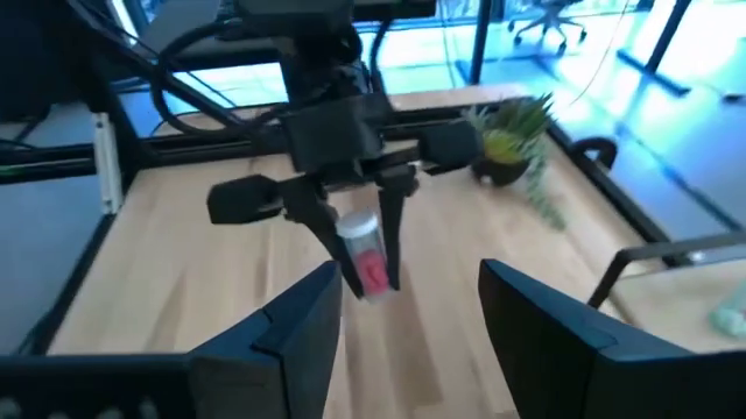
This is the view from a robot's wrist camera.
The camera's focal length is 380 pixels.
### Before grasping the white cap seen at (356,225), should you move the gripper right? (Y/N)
N.

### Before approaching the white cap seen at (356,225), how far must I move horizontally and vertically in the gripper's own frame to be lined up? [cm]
2.7 cm to the left / 4.1 cm down.

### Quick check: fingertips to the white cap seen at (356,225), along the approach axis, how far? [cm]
13.4 cm.

